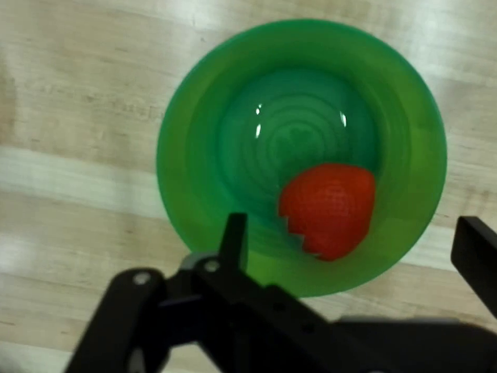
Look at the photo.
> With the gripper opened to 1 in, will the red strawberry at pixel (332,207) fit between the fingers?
no
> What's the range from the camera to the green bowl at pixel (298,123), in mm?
Close to 194 mm.
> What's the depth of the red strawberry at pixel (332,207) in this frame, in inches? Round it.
7 in or so.
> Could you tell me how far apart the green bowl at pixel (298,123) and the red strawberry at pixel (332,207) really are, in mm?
Best guess: 50 mm.
